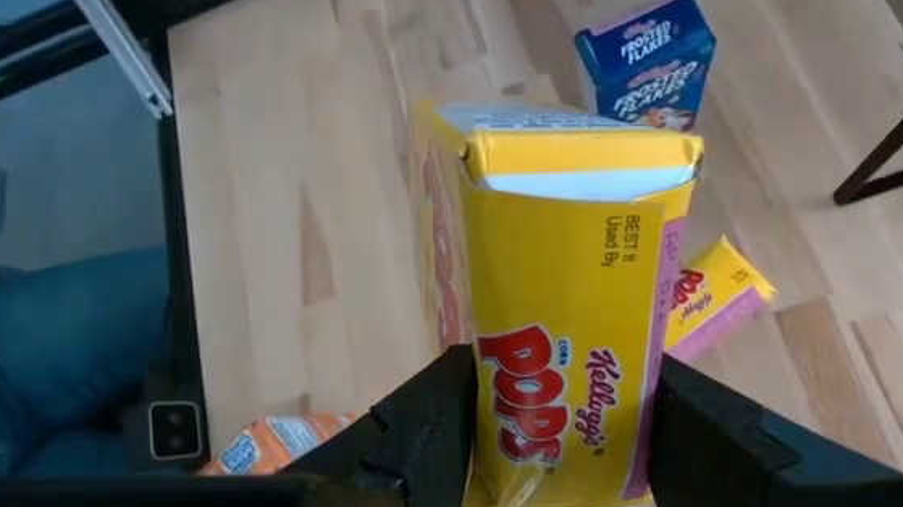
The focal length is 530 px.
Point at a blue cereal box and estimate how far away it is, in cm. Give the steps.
Pixel: (646, 54)
Opposite edges: (592, 99), (714, 43)
Apparent size = √((714 − 592)² + (99 − 43)²) = 134 px
True size ≈ 7.6 cm
Distance from the camera = focal length × true size ÷ apparent size = 530 × 7.6 ÷ 134 = 30.1 cm
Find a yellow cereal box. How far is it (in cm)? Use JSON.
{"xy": [550, 186], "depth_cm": 7.1}
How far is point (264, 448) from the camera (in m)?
0.286
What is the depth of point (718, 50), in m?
0.423
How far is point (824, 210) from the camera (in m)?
0.376
